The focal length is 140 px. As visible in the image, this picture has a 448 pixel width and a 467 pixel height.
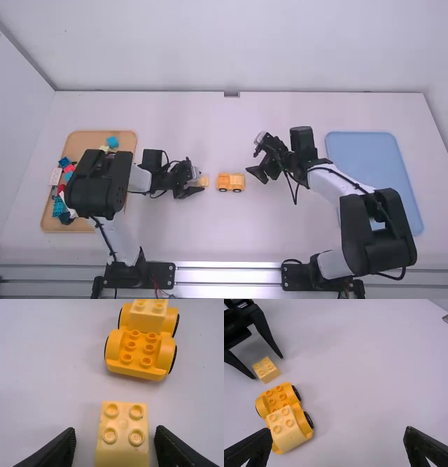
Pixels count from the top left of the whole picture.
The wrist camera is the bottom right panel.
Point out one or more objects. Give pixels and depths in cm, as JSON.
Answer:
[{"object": "pale yellow blk", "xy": [285, 428], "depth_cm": 16.7}]

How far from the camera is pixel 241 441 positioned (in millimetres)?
72

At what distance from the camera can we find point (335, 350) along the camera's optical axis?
0.882 feet

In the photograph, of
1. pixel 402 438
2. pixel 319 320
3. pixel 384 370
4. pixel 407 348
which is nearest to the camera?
pixel 402 438

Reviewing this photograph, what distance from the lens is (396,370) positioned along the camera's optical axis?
0.804ft

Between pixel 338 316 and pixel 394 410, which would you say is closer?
pixel 394 410

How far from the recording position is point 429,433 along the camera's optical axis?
0.641ft

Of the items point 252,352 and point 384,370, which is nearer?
point 384,370

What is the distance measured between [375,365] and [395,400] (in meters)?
0.073

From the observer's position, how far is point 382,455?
0.606ft

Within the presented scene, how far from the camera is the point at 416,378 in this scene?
23.7cm

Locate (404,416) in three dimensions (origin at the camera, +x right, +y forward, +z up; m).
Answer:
(0.103, 0.208, -0.048)

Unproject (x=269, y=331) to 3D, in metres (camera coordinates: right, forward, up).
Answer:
(-0.111, 0.223, 0.086)

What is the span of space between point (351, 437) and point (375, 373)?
11.7cm

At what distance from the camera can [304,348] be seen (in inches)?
10.77

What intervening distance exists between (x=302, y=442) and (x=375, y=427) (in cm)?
10.5

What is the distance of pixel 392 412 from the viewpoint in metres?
0.211

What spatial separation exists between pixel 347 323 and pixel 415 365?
16.4 centimetres
